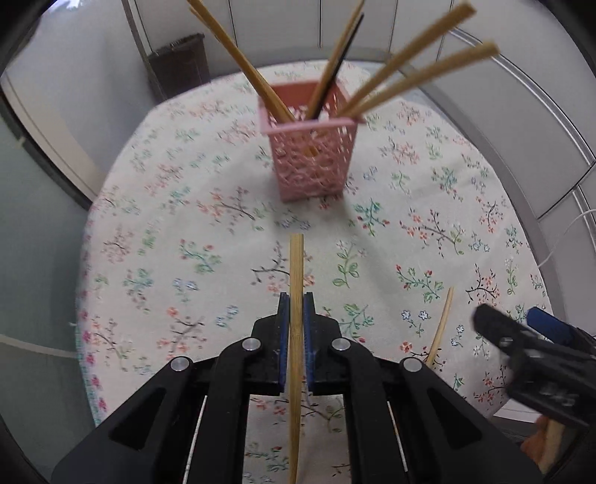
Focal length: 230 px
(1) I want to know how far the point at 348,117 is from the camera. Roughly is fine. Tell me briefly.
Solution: Looking through the camera, the point at 348,117 is about 15 centimeters away.
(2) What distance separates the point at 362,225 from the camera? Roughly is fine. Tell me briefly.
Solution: Looking through the camera, the point at 362,225 is about 22 centimeters away.
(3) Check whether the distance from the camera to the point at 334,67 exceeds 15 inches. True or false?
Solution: False.
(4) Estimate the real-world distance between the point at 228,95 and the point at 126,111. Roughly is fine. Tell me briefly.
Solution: The distance separating the point at 228,95 and the point at 126,111 is roughly 55 centimeters.
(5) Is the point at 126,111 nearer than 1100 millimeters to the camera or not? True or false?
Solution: True.
